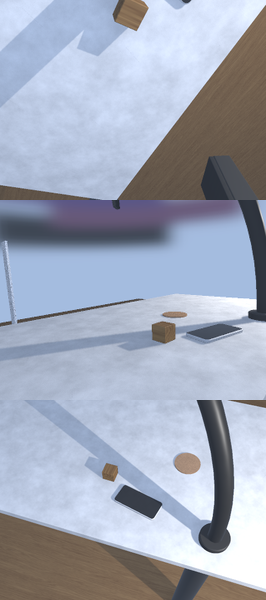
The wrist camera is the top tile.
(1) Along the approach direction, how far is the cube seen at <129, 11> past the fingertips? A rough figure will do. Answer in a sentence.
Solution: The remaining forward travel before the fingers are even with the cube seen at <129, 11> is 29 cm.
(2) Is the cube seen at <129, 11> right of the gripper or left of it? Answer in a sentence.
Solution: Relative to the end effector, the cube seen at <129, 11> falls on the right.
